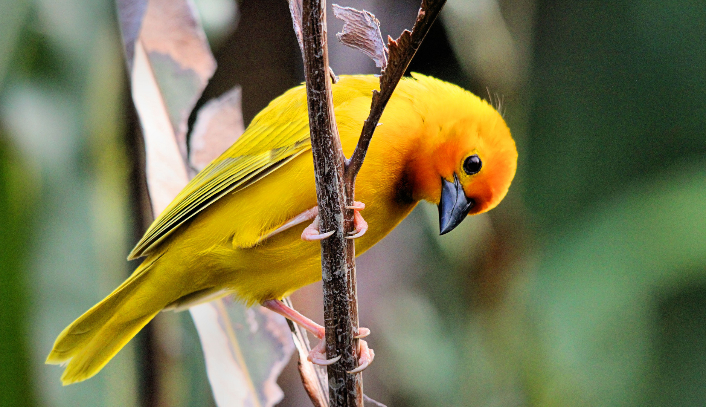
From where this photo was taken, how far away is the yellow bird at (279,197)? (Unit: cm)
19.2 cm.
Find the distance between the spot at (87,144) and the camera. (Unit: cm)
22.1 cm.
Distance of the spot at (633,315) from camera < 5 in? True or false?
False.
